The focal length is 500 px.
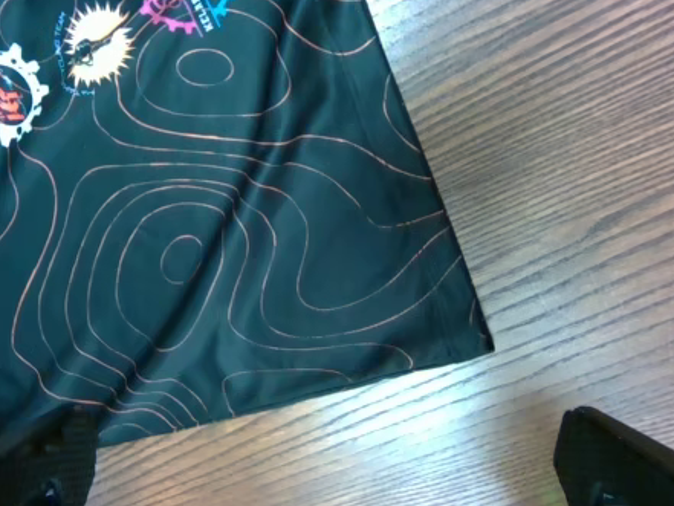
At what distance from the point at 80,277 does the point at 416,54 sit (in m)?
0.205

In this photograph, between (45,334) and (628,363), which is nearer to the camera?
(628,363)

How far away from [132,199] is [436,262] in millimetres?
153

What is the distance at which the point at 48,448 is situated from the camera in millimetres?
79

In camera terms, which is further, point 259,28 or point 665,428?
point 665,428

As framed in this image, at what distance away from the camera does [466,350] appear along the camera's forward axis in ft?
0.808

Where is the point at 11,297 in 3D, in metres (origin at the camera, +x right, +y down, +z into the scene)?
(-0.183, 0.025, 0.273)

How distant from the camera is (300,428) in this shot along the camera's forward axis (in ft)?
0.946

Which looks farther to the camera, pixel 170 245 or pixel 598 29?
pixel 170 245

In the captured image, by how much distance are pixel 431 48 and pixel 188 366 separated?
20.5 centimetres

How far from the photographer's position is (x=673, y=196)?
21.9 cm

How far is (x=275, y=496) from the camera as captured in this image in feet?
1.020

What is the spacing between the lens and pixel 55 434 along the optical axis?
3.18 inches

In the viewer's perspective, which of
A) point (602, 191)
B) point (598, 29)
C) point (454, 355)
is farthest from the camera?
point (454, 355)

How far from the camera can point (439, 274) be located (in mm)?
241

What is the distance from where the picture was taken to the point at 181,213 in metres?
0.244

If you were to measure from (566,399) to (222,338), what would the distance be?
185mm

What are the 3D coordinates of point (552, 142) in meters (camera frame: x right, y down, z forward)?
(0.093, -0.048, 0.216)

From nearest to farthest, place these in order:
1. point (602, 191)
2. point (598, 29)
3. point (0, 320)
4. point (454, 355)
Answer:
point (598, 29) → point (602, 191) → point (454, 355) → point (0, 320)

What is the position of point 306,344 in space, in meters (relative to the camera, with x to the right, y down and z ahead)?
(-0.016, 0.049, 0.264)

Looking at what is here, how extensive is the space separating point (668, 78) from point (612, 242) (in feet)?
0.235

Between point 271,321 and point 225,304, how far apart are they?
2.6cm

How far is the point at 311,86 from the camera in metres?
0.214
